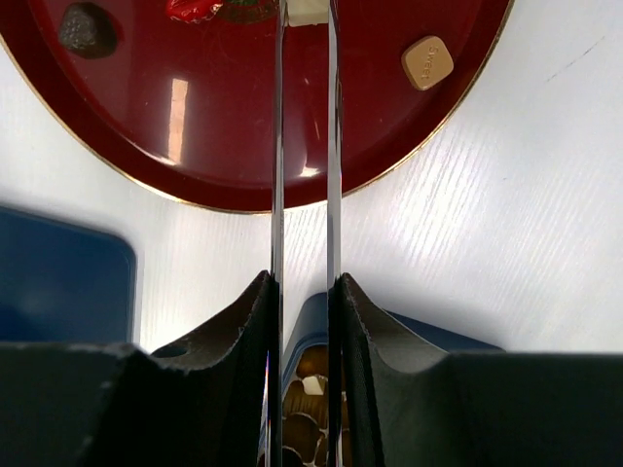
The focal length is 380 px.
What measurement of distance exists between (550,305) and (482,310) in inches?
2.01

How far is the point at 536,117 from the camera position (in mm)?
240

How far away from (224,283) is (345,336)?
0.211 meters

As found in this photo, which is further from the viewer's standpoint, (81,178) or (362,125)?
(81,178)

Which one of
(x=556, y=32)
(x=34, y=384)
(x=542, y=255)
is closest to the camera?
(x=34, y=384)

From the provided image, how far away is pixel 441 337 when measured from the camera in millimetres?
297

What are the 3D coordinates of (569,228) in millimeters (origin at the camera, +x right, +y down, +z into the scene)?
(182, -3, 267)

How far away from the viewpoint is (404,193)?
0.874ft

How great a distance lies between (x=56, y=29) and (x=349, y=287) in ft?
0.837

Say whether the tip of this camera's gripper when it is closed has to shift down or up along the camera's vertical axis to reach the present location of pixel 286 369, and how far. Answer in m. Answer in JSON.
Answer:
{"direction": "down", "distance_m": 0.079}

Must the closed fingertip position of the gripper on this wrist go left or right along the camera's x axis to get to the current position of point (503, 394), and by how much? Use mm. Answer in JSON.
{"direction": "right", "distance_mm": 19}

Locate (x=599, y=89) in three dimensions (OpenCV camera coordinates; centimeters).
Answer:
(17.5, -8.8, 23.1)

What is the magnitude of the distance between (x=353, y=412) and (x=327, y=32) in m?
0.214

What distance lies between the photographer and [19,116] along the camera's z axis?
0.874 ft

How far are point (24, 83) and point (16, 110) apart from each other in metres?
0.022

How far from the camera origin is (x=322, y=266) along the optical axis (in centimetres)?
29.5

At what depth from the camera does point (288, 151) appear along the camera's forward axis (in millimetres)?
256

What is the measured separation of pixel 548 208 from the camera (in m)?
0.263

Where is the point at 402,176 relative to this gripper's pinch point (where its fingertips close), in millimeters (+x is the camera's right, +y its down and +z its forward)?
(64, -57, 112)

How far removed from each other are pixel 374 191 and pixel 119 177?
18.6 centimetres

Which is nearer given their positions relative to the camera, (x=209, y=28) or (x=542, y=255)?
(x=209, y=28)

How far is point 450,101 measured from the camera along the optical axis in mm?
222

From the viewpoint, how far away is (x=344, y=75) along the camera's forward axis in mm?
237

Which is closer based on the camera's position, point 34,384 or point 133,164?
point 34,384

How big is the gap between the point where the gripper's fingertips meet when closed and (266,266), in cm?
15.4

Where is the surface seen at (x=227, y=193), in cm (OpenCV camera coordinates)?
(-5.9, -2.8, 26.5)

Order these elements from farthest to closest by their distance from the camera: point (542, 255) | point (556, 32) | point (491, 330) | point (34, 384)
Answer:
point (491, 330)
point (542, 255)
point (556, 32)
point (34, 384)
